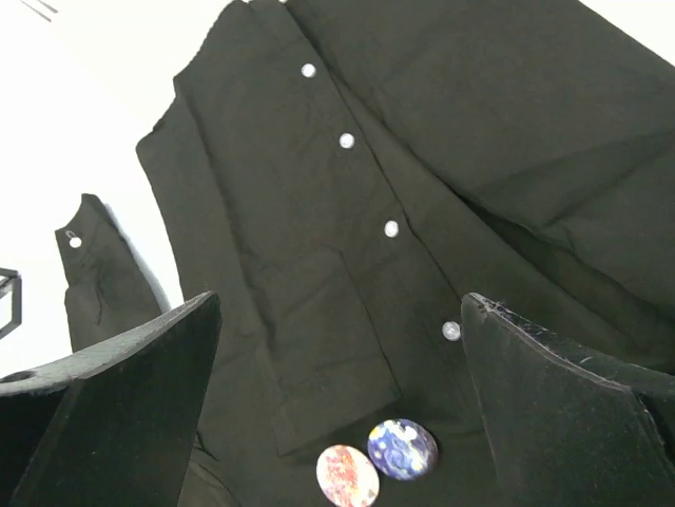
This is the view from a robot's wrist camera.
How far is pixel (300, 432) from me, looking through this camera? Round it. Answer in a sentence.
Measured from the camera, pixel (300, 432) is 29 centimetres away.
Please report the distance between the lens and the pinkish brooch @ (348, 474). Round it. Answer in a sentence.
Along the camera's viewing axis, the pinkish brooch @ (348, 474) is 26 centimetres out.
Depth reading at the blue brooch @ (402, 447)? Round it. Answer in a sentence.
Measured from the camera, the blue brooch @ (402, 447) is 25 centimetres away.
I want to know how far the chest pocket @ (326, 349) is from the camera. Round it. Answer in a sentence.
In camera coordinates, the chest pocket @ (326, 349) has a depth of 30 centimetres.
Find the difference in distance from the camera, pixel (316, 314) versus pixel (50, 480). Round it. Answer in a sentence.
From the camera, pixel (316, 314) is more distant than pixel (50, 480) by 25 centimetres.
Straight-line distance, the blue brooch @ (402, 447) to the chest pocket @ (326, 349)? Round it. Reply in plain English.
Straight-line distance, the blue brooch @ (402, 447) to the chest pocket @ (326, 349): 9 centimetres.
